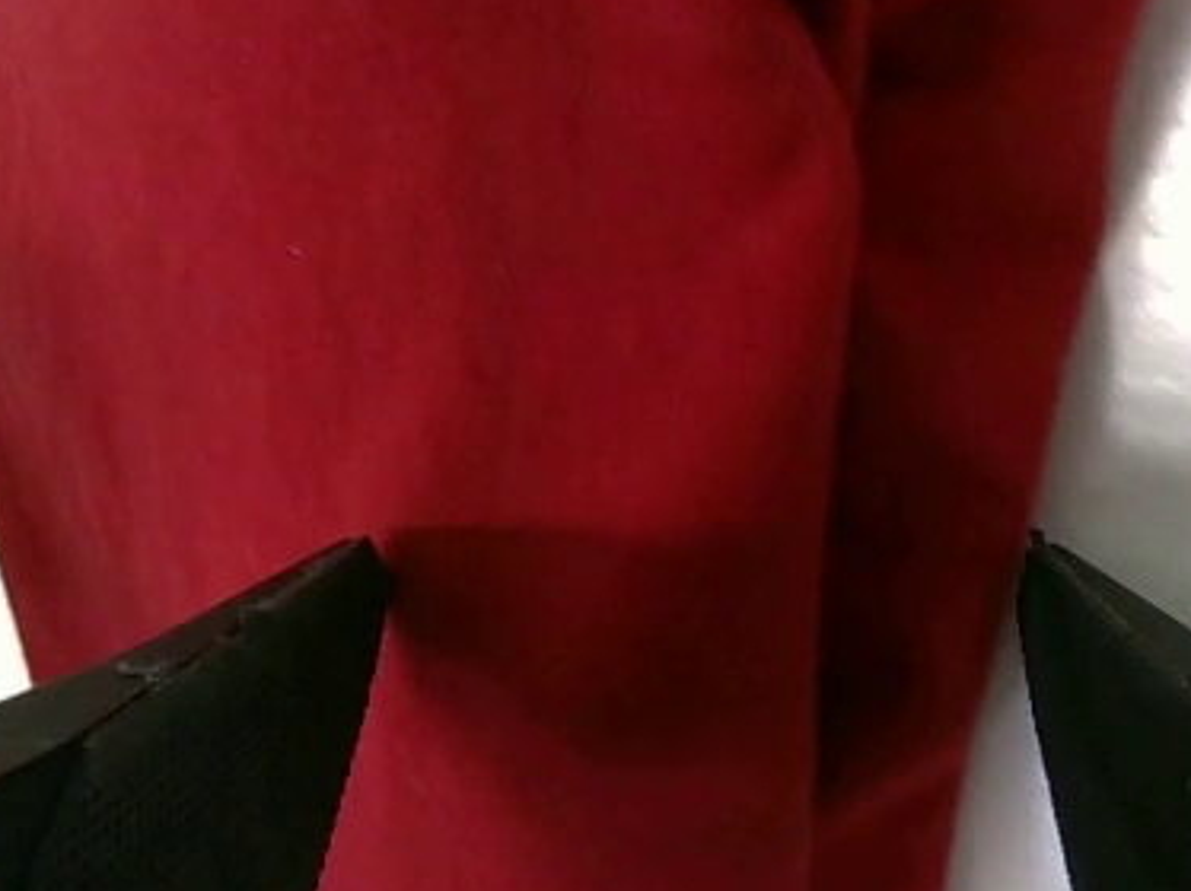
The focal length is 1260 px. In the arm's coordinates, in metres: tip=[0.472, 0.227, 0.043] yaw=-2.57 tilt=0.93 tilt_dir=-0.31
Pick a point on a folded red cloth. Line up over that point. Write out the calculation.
Folded red cloth: at (498, 357)
Going straight down, the gripper lands at: (699, 571)
Offset right in the picture ≈ -0.010 m
Offset up in the picture ≈ 0.028 m
Picture right, in the arm's axes = (cos(yaw), sin(yaw)) = (cos(-2.57), sin(-2.57)) = (-0.841, -0.541)
Picture up, in the arm's axes = (-sin(yaw), cos(yaw)) = (0.541, -0.841)
Move = offset right × picture right + offset up × picture up = -0.010 × (-0.841, -0.541) + 0.028 × (0.541, -0.841) = (0.024, -0.018) m
New position = tip + move = (0.472, 0.227) + (0.024, -0.018) = (0.496, 0.209) m
Distance to move = √(0.024² + (-0.018)²) = 0.030 m
Lined up already (within 0.02 m)? 0.030 ≥ 0.02, so no
